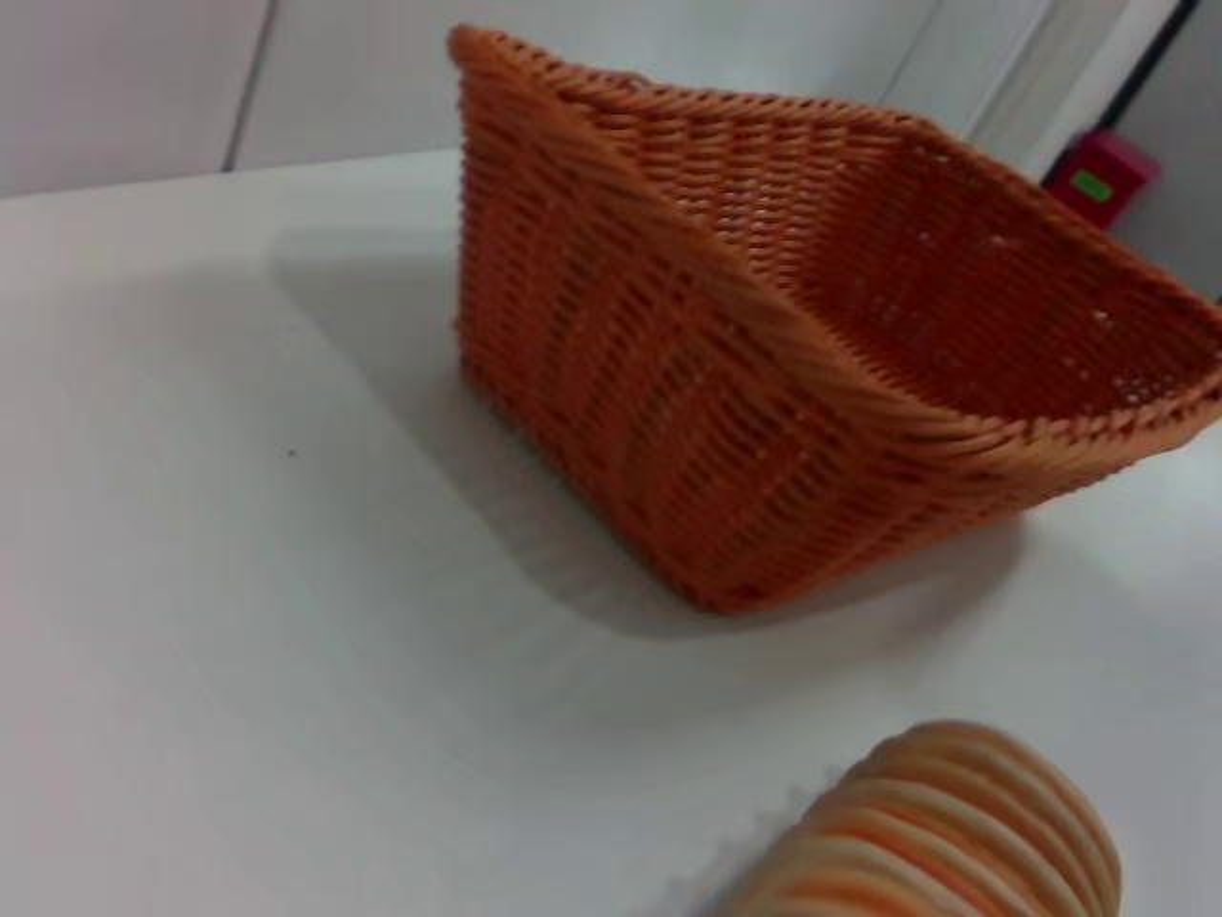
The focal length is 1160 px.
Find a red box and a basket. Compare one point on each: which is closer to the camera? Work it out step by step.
Red box: pixel (1098, 176), depth ≈ 249.5 cm
Basket: pixel (631, 383), depth ≈ 30.1 cm
Compare the depths: 30.1 < 249.5
Closer: basket
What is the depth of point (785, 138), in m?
0.464
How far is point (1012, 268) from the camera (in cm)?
48.5
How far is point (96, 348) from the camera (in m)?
0.306
